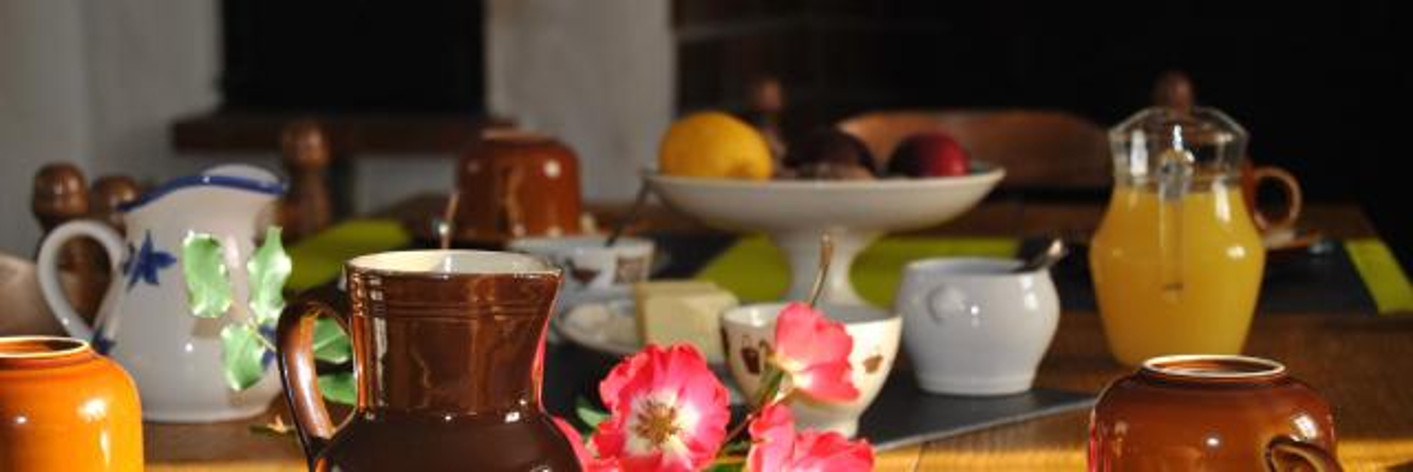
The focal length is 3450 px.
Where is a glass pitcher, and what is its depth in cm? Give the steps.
Location: (1177, 237)
Edge pixels: (1173, 354), (1182, 111)
Size in the image = √((1182 - 1173)² + (354 - 111)²) = 243 px
Real size ≈ 19.5 cm
Distance = focal length × real size / size in the image = 3450 × 19.5 / 243 = 276.9 cm
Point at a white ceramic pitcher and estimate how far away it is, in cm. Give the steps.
Location: (162, 292)
Edge pixels: (157, 420), (184, 177)
Size in the image = √((184 - 157)² + (420 - 177)²) = 244 px
Real size ≈ 17.8 cm
Distance = focal length × real size / size in the image = 3450 × 17.8 / 244 = 251.7 cm
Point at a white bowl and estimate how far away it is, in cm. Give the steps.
Location: (824, 212)
Edge pixels: (670, 204), (1001, 177)
Size in the image = √((1001 - 670)² + (204 - 177)²) = 332 px
Real size ≈ 28.4 cm
Distance = focal length × real size / size in the image = 3450 × 28.4 / 332 = 295.1 cm
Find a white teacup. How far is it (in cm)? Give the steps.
Location: (862, 360)
Edge pixels: (725, 345), (890, 369)
Size in the image = √((890 - 725)² + (369 - 345)²) = 167 px
Real size ≈ 12.2 cm
Distance = focal length × real size / size in the image = 3450 × 12.2 / 167 = 252.0 cm
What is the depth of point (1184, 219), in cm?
277.4
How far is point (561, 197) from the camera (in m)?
3.353
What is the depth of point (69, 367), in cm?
209.4
